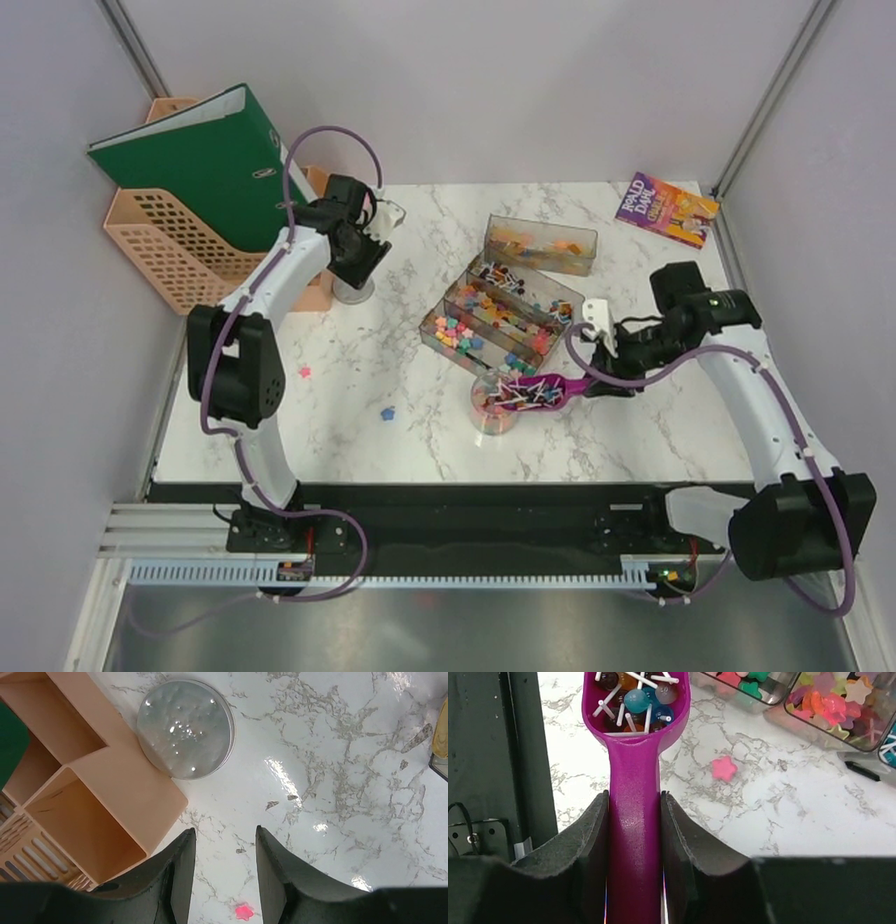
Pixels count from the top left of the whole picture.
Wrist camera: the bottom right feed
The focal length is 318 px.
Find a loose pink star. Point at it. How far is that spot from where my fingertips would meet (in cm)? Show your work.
Where the fingertips would meet: at (635, 804), depth ≈ 14.9 cm
Loose pink star: at (724, 769), depth ≈ 29.4 cm
Ahead = object depth − fingertip depth = 29.4 − 14.9 = 14.5 cm
Right of the fingertips ≈ 8.0 cm
Down from the fingertips ≈ -1.2 cm
Straight-line distance = √(ahead² + right² + down²) = √(14.5² + 8.0² + (-1.2)²) = 16.6 cm
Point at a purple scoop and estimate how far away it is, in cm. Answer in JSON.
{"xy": [634, 686], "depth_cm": 18.9}
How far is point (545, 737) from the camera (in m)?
0.326
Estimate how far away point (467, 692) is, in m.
0.325
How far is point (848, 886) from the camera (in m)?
0.032
